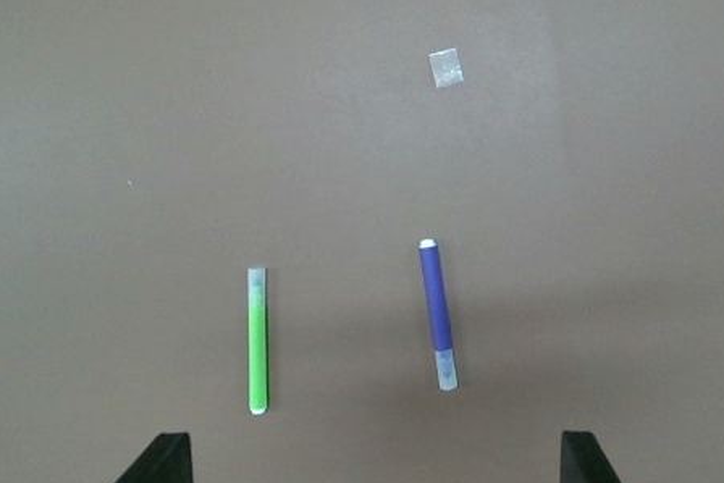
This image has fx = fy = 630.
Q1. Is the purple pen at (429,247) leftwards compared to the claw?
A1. No.

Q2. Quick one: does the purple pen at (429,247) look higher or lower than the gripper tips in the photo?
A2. The purple pen at (429,247) is higher in the photo.

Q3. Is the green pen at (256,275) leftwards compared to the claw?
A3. Yes.

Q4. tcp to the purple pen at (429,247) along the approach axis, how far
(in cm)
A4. 38 centimeters or so.

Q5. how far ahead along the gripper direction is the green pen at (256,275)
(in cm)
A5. It's 39 centimeters.

